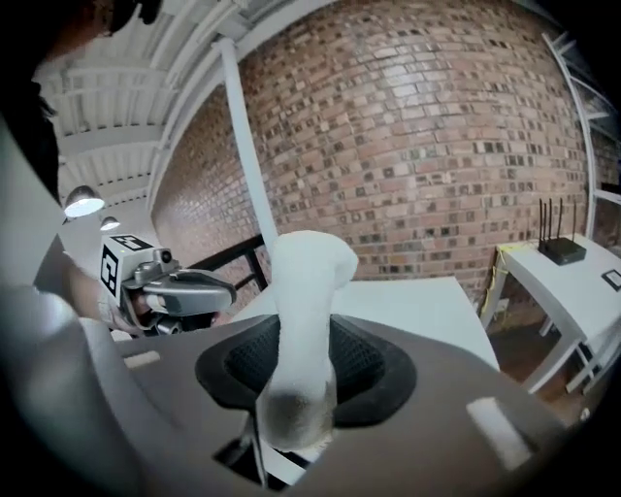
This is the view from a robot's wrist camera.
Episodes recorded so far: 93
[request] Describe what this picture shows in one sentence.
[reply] A fisheye view from a gripper holding a white object between dark pads, with a white table, a brick wall, a second hand-held device on the left and a black device with antennas on a table to the right.
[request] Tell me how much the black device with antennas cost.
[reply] The photo can't show what it cost.
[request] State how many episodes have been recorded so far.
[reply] 93 episodes
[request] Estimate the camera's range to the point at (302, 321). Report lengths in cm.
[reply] 9.7
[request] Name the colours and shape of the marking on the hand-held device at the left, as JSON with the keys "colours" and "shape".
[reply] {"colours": ["black", "white"], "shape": "blocky square marker"}
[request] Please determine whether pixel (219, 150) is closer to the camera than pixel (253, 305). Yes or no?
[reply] no
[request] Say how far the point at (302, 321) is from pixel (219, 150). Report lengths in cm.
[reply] 145.9
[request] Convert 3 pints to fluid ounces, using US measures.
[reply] 48 US fluid ounces
